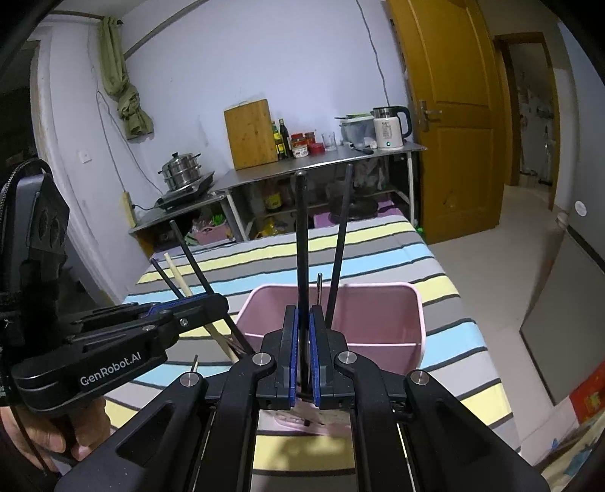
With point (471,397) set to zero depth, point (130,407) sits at 7.3cm.
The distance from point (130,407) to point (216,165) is 158.3cm.
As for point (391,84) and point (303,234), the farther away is point (391,84).
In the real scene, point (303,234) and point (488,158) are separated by 179.4cm, point to point.
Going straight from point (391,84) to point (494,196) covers 113.1cm.
